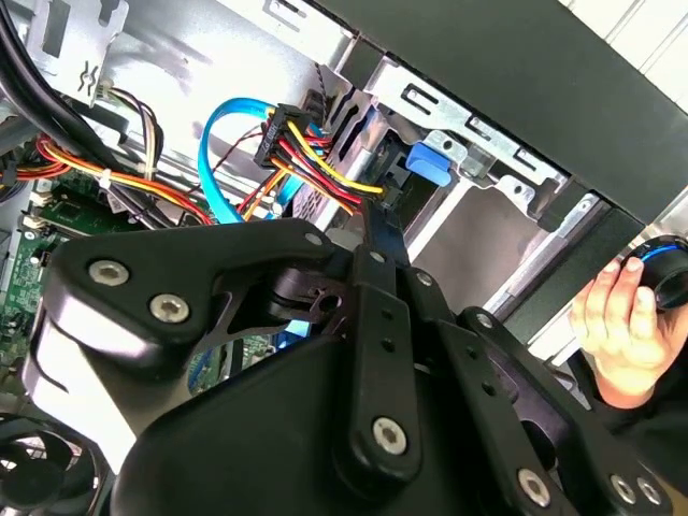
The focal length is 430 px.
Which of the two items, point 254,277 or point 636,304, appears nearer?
point 254,277

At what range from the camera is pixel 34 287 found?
13.11 inches

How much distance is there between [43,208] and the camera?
0.274m

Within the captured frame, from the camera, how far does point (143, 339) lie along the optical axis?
6.5cm

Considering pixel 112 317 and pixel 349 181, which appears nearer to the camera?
pixel 112 317

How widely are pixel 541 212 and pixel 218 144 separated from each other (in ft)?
0.738

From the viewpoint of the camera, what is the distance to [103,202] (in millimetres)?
293

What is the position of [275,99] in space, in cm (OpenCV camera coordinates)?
(-4.6, -10.6, 28.9)

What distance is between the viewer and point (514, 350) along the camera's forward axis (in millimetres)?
112

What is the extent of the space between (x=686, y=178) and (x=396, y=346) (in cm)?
14.0

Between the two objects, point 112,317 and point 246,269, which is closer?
point 112,317

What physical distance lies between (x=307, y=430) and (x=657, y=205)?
0.159 metres

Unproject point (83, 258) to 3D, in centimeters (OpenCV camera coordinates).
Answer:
(-4.4, 0.0, 7.1)

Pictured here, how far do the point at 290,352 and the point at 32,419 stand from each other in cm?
37.3

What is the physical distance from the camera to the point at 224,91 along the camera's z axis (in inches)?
11.14

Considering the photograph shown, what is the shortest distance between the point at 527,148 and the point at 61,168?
26.0 centimetres

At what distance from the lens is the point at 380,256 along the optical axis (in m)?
0.128

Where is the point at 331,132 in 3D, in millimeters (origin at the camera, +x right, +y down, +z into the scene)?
(-6, -66, 230)

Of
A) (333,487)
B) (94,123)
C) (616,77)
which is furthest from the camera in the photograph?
(94,123)

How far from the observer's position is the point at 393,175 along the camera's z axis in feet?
0.536

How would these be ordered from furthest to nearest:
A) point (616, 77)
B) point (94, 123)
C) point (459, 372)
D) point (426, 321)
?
point (94, 123) → point (616, 77) → point (426, 321) → point (459, 372)

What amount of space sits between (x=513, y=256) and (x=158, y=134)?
20.2 centimetres

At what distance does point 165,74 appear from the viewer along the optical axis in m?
0.274
